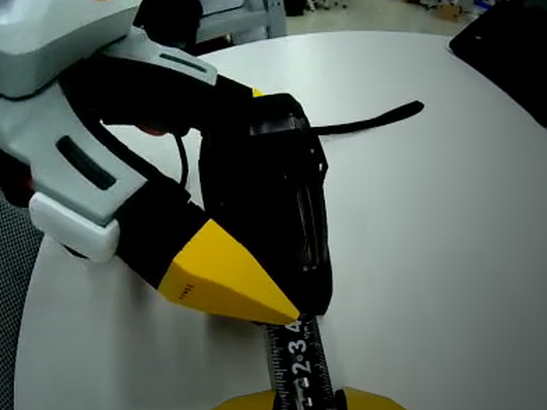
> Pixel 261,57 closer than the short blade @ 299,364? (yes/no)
no
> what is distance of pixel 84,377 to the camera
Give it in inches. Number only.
5.4
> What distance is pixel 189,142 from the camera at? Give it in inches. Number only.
10.9
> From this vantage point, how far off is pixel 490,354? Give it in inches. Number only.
4.3
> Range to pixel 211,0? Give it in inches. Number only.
43.2
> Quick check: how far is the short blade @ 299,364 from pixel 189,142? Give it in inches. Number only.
9.1
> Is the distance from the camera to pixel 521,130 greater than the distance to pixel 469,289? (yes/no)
yes
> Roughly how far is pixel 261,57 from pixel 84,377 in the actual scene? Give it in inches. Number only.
16.9
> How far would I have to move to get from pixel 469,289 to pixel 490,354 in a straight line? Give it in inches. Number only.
1.6
